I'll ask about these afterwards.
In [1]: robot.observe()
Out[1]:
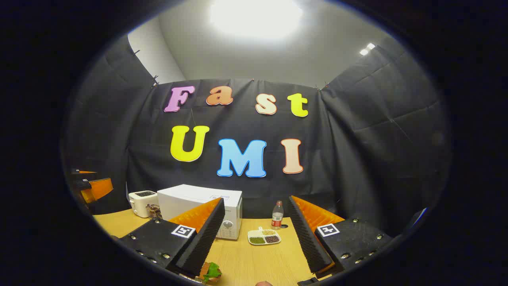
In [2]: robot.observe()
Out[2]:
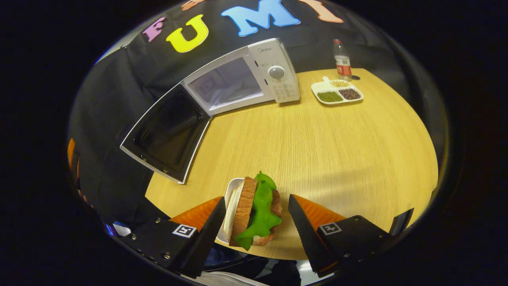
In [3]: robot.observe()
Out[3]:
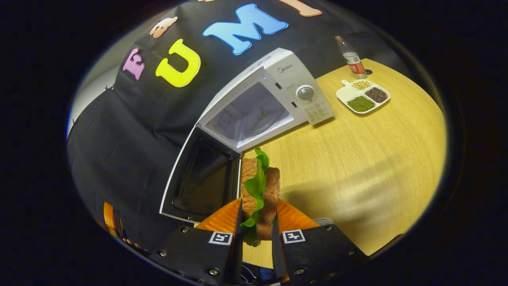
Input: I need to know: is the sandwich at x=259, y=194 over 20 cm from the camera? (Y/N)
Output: N
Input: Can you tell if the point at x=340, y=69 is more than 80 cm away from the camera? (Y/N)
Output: N
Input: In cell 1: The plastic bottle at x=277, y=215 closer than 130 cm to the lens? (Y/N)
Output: Y
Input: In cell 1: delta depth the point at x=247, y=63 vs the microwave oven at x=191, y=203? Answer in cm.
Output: 146.1 cm
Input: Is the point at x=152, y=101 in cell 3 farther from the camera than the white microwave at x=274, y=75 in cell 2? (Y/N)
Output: Y
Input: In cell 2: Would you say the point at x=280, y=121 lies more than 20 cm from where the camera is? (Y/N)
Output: Y
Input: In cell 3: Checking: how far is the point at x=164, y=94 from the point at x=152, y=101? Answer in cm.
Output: 13.9 cm
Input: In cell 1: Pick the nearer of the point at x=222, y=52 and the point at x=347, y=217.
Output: the point at x=347, y=217
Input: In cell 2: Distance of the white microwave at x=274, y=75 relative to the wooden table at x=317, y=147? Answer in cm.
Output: 24.9 cm
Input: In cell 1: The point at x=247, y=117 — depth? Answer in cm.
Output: 97.8 cm
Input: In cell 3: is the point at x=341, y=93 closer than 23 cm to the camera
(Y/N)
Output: N
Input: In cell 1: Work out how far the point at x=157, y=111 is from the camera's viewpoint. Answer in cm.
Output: 89.4 cm
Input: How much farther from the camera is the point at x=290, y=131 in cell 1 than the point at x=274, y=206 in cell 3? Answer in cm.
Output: 88.1 cm
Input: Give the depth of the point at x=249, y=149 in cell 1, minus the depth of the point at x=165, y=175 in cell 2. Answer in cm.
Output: 62.4 cm
